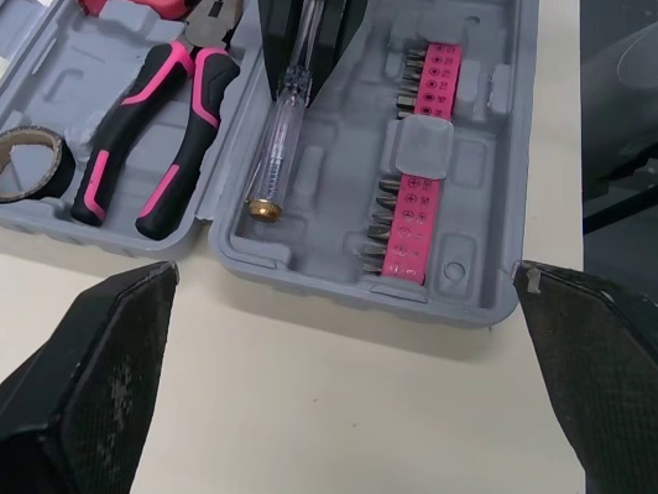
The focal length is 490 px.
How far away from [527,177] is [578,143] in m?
0.050

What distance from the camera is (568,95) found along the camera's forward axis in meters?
0.242

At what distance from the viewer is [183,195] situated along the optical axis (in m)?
0.206

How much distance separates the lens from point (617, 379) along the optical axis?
0.072 metres

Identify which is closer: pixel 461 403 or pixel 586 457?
pixel 586 457

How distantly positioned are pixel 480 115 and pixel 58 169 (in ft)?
0.634

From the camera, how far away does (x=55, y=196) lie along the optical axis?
21.6 cm

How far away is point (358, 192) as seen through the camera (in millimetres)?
213

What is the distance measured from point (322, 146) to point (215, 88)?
5.9cm

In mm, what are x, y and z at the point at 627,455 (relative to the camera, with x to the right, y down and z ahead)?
(41, 29, 70)

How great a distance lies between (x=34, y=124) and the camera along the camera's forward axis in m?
0.235

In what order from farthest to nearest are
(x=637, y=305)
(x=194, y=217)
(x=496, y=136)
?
(x=496, y=136)
(x=194, y=217)
(x=637, y=305)

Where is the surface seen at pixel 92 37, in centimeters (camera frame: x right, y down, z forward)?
(-12.9, -11.4, 25.6)

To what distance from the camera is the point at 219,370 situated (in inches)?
7.53

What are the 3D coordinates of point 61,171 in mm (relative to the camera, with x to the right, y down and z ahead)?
(-122, -34, 216)

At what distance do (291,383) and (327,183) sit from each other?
0.085 metres

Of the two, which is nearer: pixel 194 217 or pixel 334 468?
pixel 334 468

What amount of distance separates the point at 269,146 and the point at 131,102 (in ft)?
0.242

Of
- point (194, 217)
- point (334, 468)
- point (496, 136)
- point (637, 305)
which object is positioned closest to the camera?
point (637, 305)

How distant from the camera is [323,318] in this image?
0.651ft

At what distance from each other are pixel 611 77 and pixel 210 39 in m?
0.291

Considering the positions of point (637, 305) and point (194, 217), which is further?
point (194, 217)

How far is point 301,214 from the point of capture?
0.209 metres
